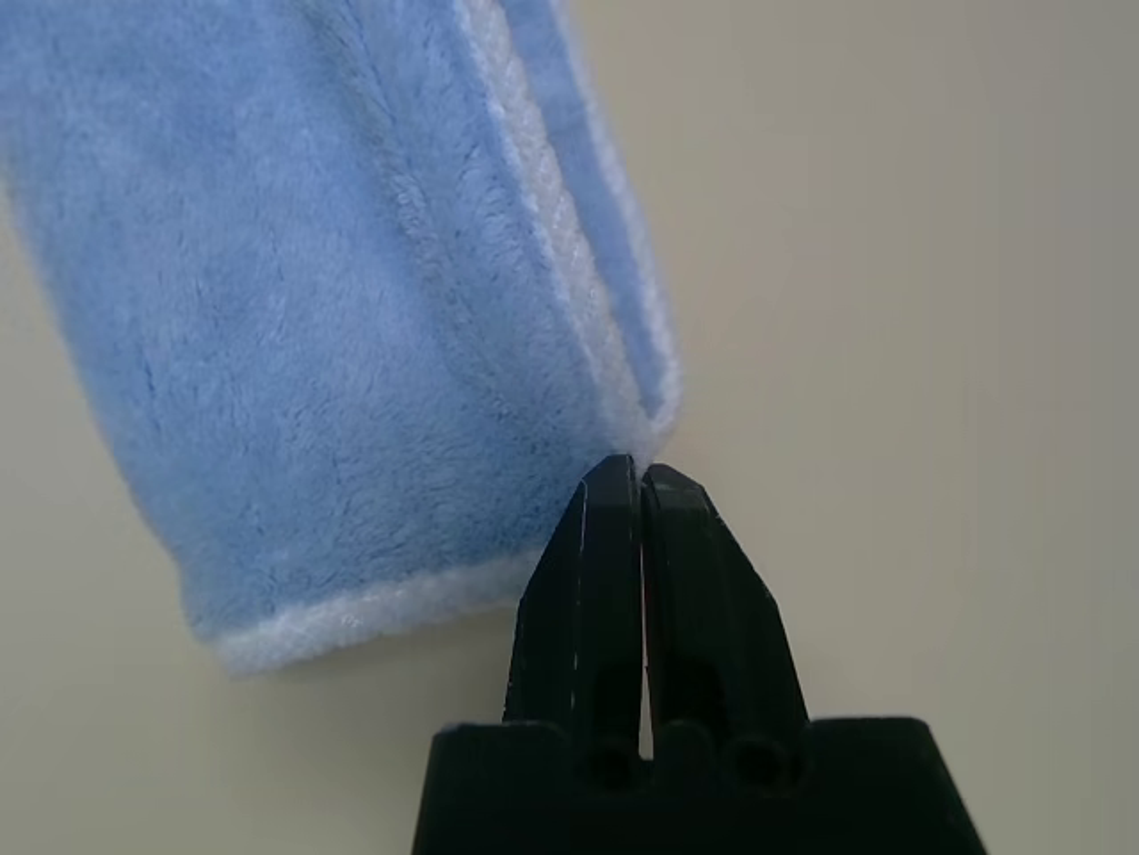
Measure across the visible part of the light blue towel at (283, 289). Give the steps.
Actual size: about 11.7 cm
Endpoints: (76, 365), (619, 166)
Apparent size = sqrt((619 - 76)^2 + (365 - 166)^2) = 578 px
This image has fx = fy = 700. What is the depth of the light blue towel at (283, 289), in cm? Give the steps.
Depth = focal length * actual size / apparent size = 700 * 11.7 / 578 = 14.2 cm
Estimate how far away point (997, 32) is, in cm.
24.8
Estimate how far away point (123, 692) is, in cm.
13.4
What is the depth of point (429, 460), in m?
0.141
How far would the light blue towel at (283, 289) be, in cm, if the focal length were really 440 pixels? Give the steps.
Depth = focal length * actual size / apparent size = 440 * 11.7 / 578 = 8.9 cm
